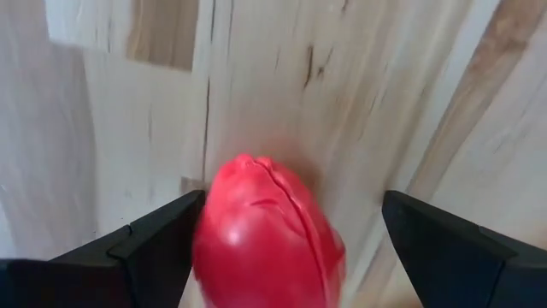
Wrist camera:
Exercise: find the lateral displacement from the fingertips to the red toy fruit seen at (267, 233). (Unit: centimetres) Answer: left: 1.2 centimeters
